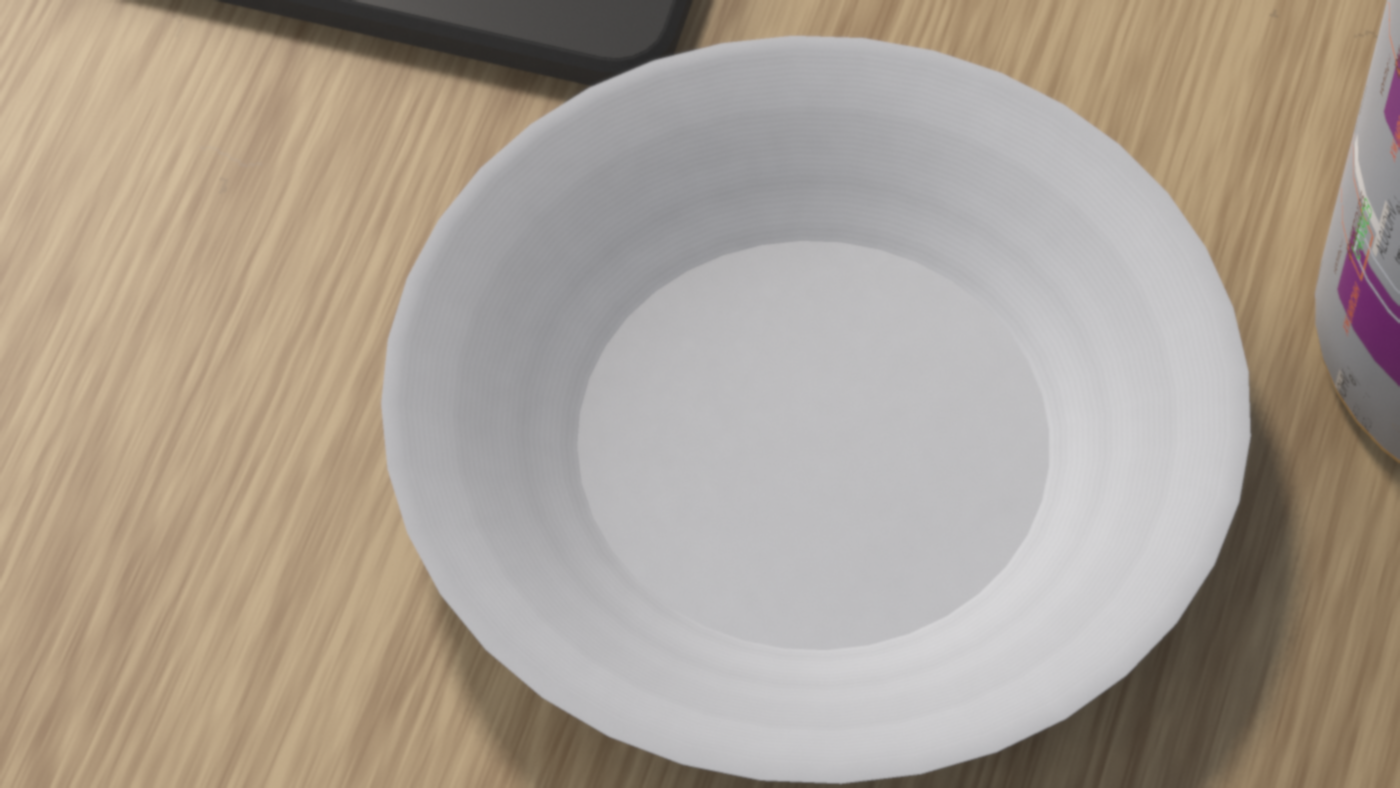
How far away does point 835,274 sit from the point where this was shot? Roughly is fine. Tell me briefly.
I'd estimate 64 centimeters.

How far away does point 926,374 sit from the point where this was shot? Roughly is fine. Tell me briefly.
I'd estimate 63 centimeters.

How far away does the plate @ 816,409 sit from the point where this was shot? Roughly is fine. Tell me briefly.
I'd estimate 62 centimeters.

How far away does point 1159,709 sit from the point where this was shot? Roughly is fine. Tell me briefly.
I'd estimate 60 centimeters.

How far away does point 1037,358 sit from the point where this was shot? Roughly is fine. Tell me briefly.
I'd estimate 63 centimeters.

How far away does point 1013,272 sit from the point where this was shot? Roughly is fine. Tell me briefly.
I'd estimate 63 centimeters.

